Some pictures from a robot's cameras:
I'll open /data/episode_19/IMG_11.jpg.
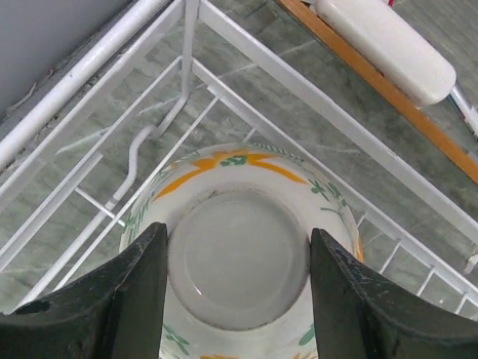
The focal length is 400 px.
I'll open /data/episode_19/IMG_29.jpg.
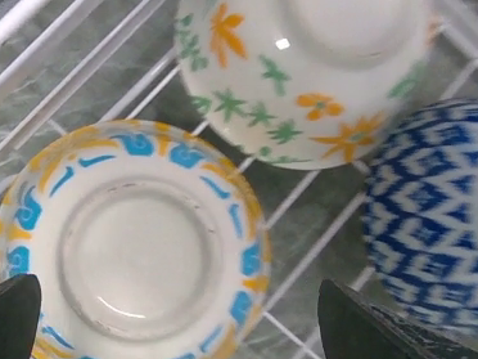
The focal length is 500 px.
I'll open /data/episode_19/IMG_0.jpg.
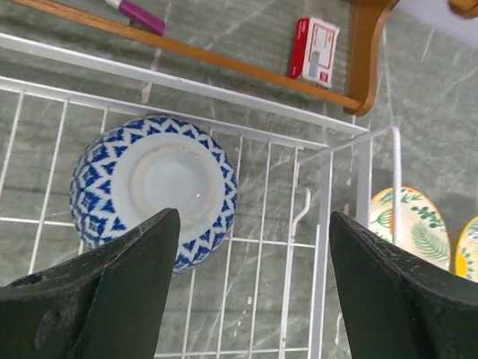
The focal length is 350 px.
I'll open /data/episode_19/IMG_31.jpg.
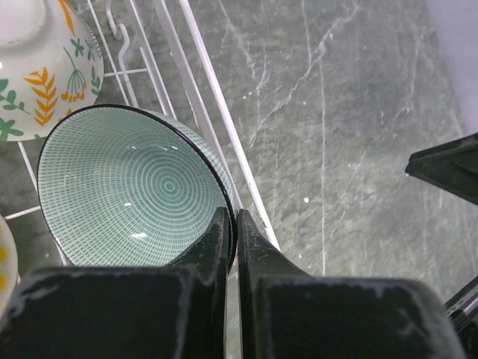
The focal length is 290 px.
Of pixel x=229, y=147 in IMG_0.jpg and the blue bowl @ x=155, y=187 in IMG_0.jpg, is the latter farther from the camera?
No.
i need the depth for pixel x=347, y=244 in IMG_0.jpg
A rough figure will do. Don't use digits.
Five inches.
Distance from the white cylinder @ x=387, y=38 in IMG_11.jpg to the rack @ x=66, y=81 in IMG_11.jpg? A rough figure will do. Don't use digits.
Eight inches.
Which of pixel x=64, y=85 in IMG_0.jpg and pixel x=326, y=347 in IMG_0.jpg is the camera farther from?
Pixel x=326, y=347 in IMG_0.jpg.
